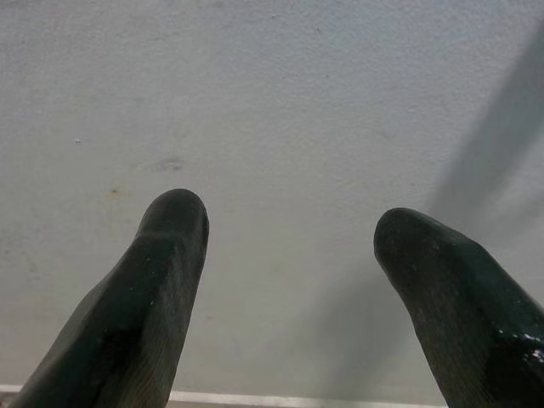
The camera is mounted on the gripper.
By how much does the camera's distance to the spot at column 151, row 162 exceed its distance to the spot at column 274, row 66?
A. 5.0 cm B. 7.7 cm
B
Is the spot at column 452, row 83 or is the spot at column 41, row 179 the farther one from the camera?
A. the spot at column 41, row 179 B. the spot at column 452, row 83
A
How far does the camera sit from the spot at column 390, row 239?
A. 9.9 cm B. 5.4 cm C. 18.1 cm
A
Which one's nearer, the spot at column 83, row 195 or the spot at column 246, row 340?
A. the spot at column 246, row 340 B. the spot at column 83, row 195
B
Now find how far the spot at column 151, row 162 is from the spot at column 83, row 195.
A. 10.4 cm B. 6.8 cm
A
